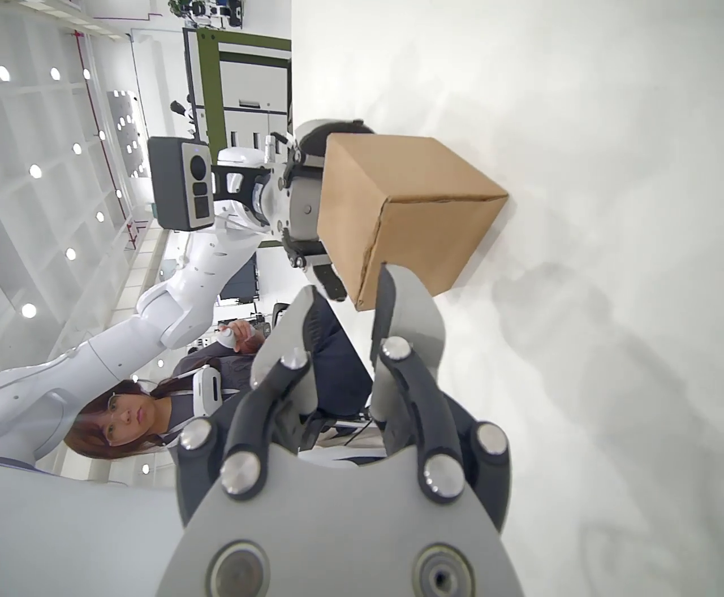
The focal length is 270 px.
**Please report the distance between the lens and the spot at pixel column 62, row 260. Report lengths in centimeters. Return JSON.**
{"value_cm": 446.4}

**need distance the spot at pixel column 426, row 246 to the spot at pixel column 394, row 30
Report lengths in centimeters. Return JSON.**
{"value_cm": 19.5}

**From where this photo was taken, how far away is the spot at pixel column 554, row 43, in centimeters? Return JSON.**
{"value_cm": 10.7}

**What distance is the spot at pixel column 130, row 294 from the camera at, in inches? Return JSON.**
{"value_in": 218.6}

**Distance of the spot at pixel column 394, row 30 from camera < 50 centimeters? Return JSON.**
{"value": true}

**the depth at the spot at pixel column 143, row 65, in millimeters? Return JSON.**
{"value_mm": 4868}

